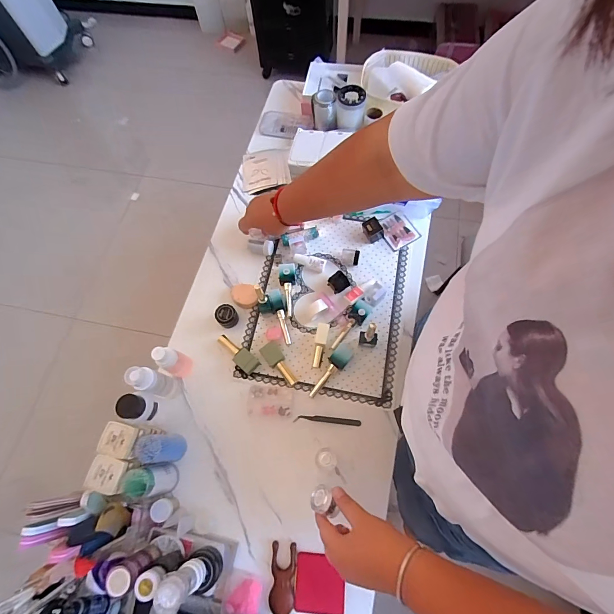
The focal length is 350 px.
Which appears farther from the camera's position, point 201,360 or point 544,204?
point 201,360

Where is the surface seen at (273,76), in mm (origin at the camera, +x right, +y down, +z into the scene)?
(-188, -1295, 1964)

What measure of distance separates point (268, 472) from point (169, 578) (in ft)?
0.64

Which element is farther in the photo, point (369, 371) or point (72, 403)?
point (72, 403)

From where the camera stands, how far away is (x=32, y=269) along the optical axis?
188.1 centimetres

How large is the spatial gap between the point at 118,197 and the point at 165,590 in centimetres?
183.9

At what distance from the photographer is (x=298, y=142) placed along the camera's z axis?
764mm

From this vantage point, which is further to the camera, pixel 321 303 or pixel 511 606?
pixel 321 303

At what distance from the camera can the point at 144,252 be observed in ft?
6.32

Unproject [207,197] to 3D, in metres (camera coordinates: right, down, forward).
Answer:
(-0.527, -0.577, 1.847)

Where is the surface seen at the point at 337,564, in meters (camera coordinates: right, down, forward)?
(0.037, 0.314, 0.426)

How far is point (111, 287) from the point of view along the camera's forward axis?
197.2cm

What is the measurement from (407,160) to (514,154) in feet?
0.37

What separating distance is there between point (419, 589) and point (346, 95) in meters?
0.84

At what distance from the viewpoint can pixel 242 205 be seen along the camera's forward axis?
0.79 metres

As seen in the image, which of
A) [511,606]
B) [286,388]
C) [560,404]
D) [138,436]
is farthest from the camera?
[286,388]

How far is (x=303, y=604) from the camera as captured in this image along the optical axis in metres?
0.51

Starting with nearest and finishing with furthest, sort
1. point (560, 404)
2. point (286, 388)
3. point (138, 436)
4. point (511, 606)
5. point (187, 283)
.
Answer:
point (560, 404), point (511, 606), point (138, 436), point (286, 388), point (187, 283)

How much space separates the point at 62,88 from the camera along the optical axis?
199.8 centimetres

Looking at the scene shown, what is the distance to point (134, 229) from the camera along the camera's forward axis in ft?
6.10

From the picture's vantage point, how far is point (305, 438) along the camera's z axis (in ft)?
1.95

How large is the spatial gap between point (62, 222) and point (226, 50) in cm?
138.7

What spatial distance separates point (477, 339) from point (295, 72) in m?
2.20
